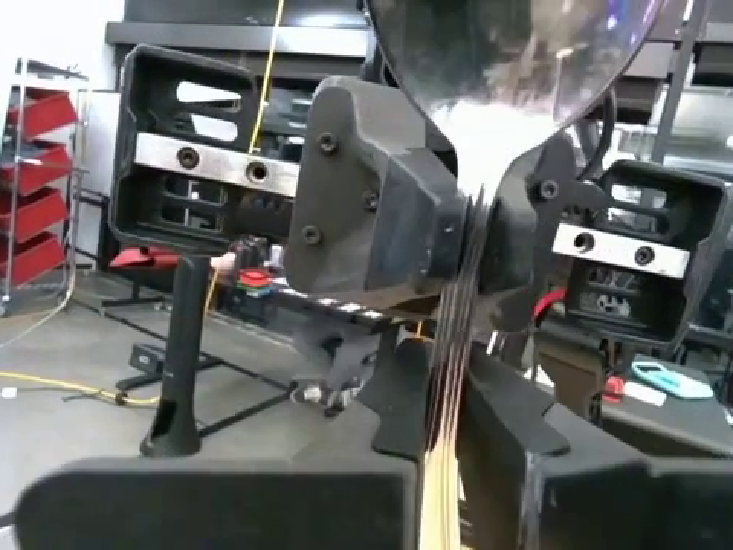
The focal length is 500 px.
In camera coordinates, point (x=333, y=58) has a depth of 396 cm.
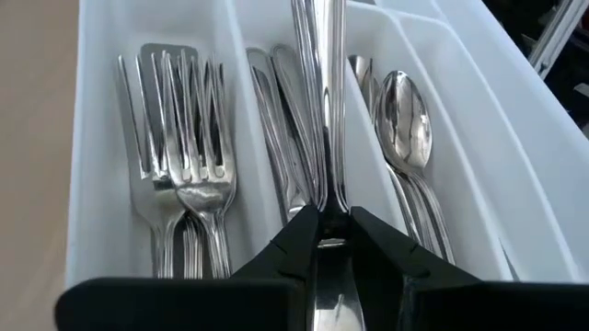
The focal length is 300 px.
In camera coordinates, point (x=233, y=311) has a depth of 4 cm.
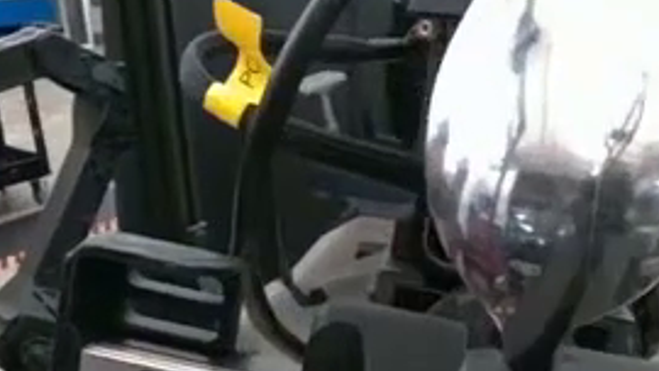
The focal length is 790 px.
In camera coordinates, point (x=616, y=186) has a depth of 9 cm.
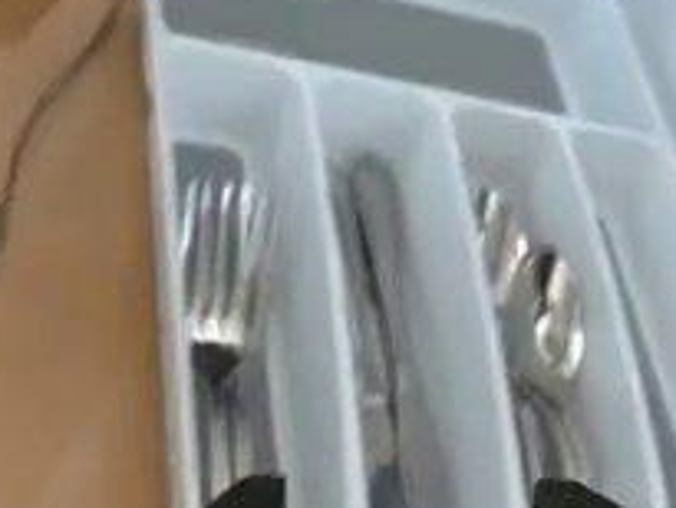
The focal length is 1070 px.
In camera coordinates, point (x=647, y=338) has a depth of 47 cm.
